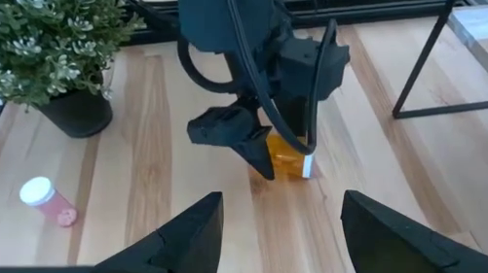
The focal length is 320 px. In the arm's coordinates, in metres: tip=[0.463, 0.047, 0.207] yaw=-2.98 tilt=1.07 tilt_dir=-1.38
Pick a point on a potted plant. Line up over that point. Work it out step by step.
Potted plant: at (31, 33)
Going straight down, the gripper lands: below the image
Error right in the image ≈ -0.206 m
Error up in the image ≈ 0.197 m
Image right, in the arm's axes = (cos(yaw), sin(yaw)) = (cos(-2.98), sin(-2.98)) = (-0.987, -0.161)
Image up, in the arm's axes = (-sin(yaw), cos(yaw)) = (0.161, -0.987)
Move = error right × image right + error up × image up = -0.206 × (-0.987, -0.161) + 0.197 × (0.161, -0.987) = (0.235, -0.161) m
Target = tip + move = (0.463, 0.047) + (0.235, -0.161) = (0.698, -0.114) m
Distance to move = √(0.235² + (-0.161)²) = 0.285 m
Already lined up (within 0.02 m)? 0.285 ≥ 0.02, so no
